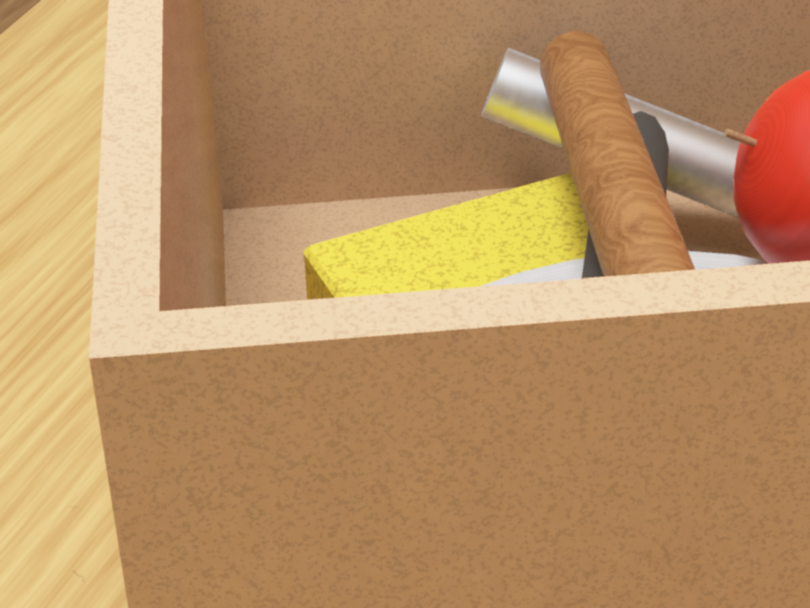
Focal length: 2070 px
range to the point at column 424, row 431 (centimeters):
39.6
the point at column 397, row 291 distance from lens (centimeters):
70.6
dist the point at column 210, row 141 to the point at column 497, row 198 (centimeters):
10.6
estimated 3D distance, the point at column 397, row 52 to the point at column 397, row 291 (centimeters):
10.9
